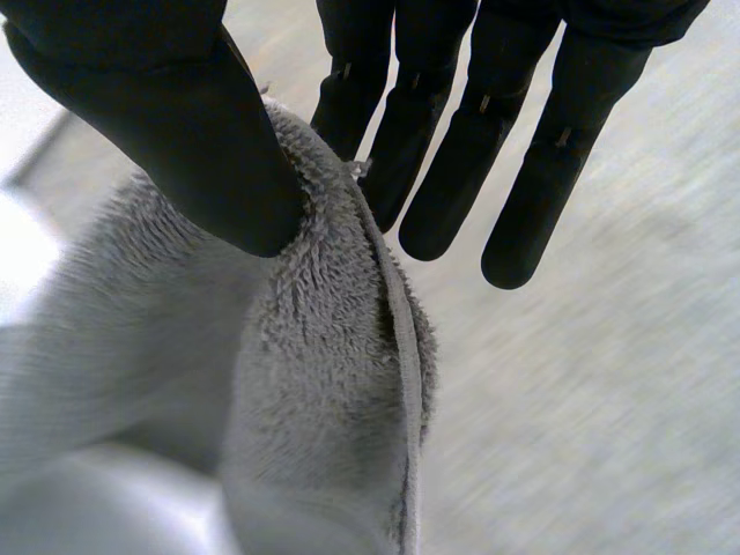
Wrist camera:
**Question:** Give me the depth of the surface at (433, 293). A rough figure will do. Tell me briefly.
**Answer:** I'd estimate 22 inches.

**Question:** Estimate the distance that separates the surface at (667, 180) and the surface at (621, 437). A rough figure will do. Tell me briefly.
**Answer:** Just about 11 inches.

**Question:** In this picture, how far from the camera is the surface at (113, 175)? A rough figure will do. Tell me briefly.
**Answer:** 30 inches or so.

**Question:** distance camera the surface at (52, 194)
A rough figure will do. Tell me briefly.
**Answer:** Depth: 31 inches.

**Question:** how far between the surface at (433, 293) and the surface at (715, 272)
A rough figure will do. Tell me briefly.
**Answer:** Around 12 inches, point to point.

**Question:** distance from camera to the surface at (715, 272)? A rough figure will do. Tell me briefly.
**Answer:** I'd estimate 19 inches.

